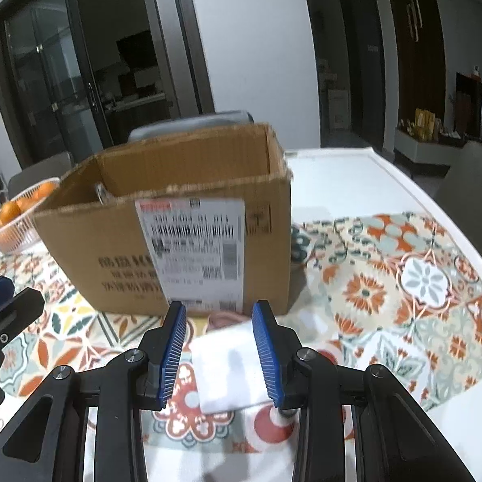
- the white shipping label @ column 193, row 238 width (real): 7 cm
- nearest to cam (the patterned cloth @ column 384, row 289|the white shipping label @ column 193, row 238): The white shipping label
- the box @ column 96, row 242 distance to camera: 19 cm
